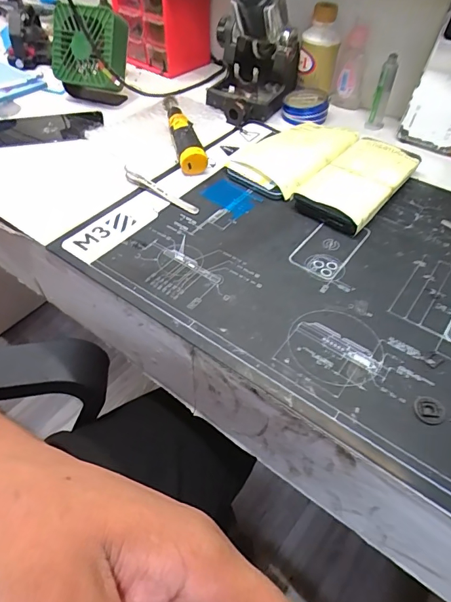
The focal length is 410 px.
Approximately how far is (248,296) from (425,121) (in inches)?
13.76

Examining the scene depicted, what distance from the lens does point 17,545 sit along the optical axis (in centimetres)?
11.9

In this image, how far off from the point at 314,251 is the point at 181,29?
1.440 feet

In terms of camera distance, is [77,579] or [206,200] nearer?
[77,579]

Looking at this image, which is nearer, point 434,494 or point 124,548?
point 124,548

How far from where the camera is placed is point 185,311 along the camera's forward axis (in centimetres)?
34.0

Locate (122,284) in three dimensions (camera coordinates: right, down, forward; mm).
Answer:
(-90, -14, 357)

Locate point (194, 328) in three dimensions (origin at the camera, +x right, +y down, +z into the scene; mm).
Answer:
(-25, 22, 329)

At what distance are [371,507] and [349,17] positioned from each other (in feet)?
1.782

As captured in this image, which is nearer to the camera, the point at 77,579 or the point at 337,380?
the point at 77,579

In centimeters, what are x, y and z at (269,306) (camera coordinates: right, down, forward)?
(3.7, 0.5, 34.6)

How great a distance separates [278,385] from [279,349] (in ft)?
0.102

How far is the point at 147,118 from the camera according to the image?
543 millimetres

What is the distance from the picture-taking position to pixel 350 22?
1.681ft

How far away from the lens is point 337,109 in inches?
23.43

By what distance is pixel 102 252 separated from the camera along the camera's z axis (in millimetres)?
388

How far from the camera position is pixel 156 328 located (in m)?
0.341

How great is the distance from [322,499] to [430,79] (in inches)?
18.74

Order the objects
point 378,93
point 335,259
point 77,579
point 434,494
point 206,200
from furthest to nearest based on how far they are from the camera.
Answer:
point 378,93 > point 206,200 > point 335,259 > point 434,494 > point 77,579

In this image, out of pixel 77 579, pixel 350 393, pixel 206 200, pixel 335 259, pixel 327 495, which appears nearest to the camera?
pixel 77 579

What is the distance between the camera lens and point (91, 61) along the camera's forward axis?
524 millimetres

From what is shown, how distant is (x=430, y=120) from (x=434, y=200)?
0.413ft

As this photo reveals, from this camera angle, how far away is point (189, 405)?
1.322 feet
